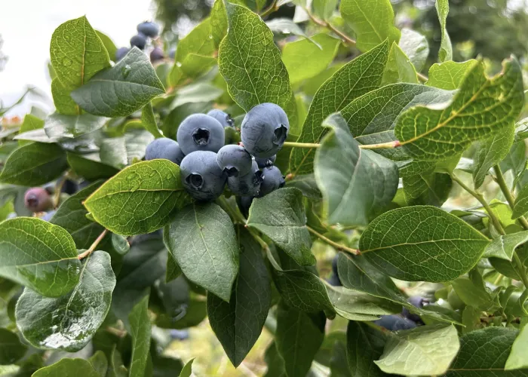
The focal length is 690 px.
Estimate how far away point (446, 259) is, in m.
0.211
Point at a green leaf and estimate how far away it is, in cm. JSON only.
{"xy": [242, 304], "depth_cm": 23.8}
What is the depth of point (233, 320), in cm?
23.5
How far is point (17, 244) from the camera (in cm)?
20.4
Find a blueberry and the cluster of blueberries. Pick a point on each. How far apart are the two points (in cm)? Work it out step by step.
Blueberry: at (265, 130), depth: about 20.8 cm
Cluster of blueberries: at (229, 157), depth: about 21.1 cm
Offset across the image: about 1.4 cm
Depth offset = 21.1 - 20.8 = 0.3 cm
Distance = sqrt(offset across the image^2 + depth offset^2) = sqrt(1.4^2 + 0.3^2) = 1.4 cm
